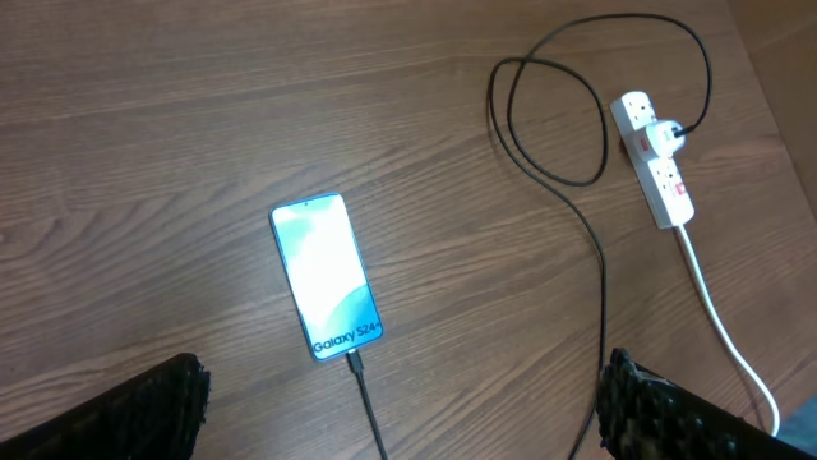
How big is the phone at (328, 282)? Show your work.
Actual span ≈ 15.6 cm
Endpoints: (303, 200), (349, 349)
Apparent span = √((349 - 303)² + (349 - 200)²) = 156 px
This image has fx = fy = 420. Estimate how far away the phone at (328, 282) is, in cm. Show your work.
Distance from the camera = focal length · actual span / apparent span = 420 · 15.6 / 156 = 42.0 cm
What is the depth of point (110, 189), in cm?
37.0
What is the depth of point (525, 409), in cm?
48.0
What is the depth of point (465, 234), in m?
0.493
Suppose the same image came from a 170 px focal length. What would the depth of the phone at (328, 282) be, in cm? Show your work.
Distance from the camera = focal length · actual span / apparent span = 170 · 15.6 / 156 = 17.0 cm
